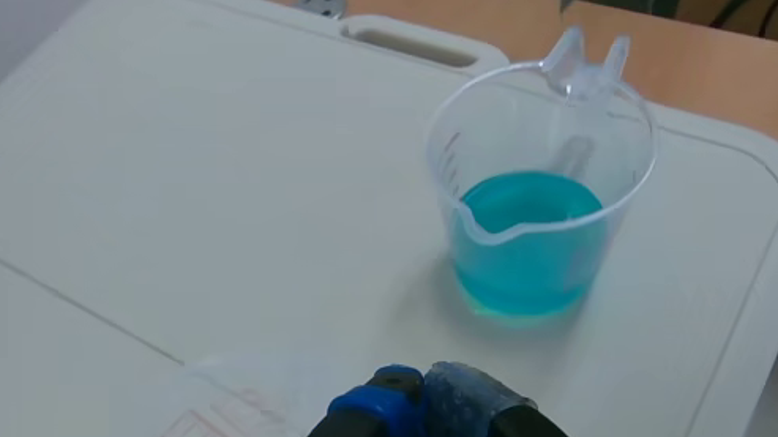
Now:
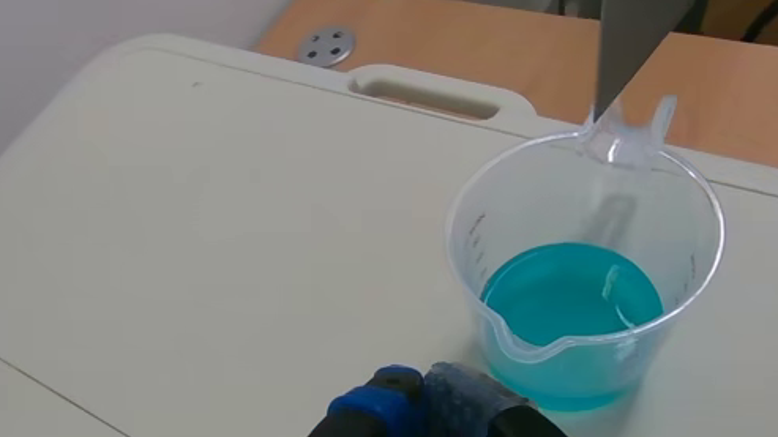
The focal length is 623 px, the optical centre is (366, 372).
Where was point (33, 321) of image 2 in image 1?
[37, 230]
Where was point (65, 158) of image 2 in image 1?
[68, 85]
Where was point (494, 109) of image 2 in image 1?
[473, 59]
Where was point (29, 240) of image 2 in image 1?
[32, 158]
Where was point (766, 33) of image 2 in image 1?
[731, 22]
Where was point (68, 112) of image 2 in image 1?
[70, 43]
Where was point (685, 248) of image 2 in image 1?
[629, 167]
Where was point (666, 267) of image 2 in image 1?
[614, 188]
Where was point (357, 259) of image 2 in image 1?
[343, 184]
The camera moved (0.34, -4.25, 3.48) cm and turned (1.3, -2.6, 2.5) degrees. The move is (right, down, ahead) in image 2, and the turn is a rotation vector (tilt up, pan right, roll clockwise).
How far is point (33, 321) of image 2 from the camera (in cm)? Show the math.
In image 1: (37, 230)
Lens distortion: small
Without the rotation = (37, 230) rotated by (-1.3, 2.6, -2.5) degrees = (68, 261)
Disparity in y = 261 − 321 = -60 px
Pixels from centre = 261 − 372 = -111 px
Depth = (focal length × move down − pixels from centre × move ahead) / disparity = (623 × (-4.25) − (-111) × 3.48) / (-60) = (-2647.75 − (-386.28)) / (-60) = -2261.47 / (-60) = 37.7 cm
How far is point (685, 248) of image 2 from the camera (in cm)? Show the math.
In image 1: (629, 167)
Lens distortion: small
Without the rotation = (629, 167) rotated by (-1.3, 2.6, -2.5) degrees = (652, 167)
Disparity in y = 167 − 248 = -81 px
Pixels from centre = 167 − 372 = -205 px
Depth = (focal length × move down − pixels from centre × move ahead) / disparity = (623 × (-4.25) − (-205) × 3.48) / (-81) = (-2647.75 − (-713.4)) / (-81) = -1934.35 / (-81) = 23.9 cm
